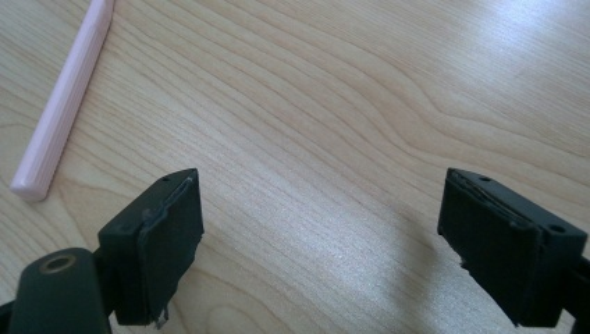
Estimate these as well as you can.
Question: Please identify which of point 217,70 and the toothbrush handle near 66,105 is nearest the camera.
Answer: The toothbrush handle near 66,105.

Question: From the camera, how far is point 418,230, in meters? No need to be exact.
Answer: Approximately 0.11 m.

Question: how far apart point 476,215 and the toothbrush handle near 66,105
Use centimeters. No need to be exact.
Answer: Approximately 15 cm.

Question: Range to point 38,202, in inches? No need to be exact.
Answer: Approximately 4 in.

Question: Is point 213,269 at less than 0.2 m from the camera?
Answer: Yes.

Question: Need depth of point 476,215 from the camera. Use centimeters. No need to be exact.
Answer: Approximately 7 cm.

